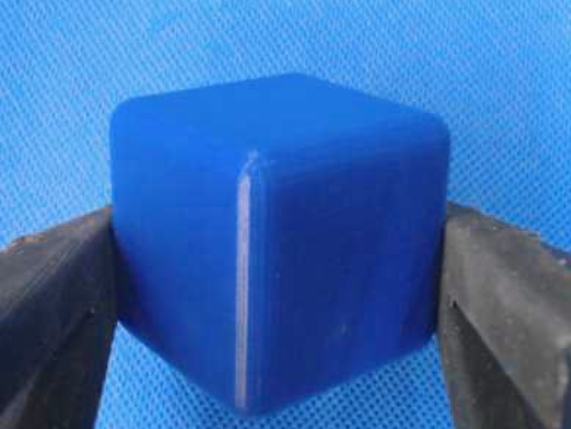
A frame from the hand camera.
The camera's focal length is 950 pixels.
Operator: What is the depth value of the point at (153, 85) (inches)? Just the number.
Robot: 7.1
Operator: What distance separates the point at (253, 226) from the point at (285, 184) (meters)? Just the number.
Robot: 0.006
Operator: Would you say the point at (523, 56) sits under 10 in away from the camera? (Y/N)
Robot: Y
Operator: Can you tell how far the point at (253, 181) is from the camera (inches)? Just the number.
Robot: 4.3
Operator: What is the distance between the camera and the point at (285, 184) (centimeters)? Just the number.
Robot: 11.0
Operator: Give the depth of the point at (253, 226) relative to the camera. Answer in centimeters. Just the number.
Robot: 11.0
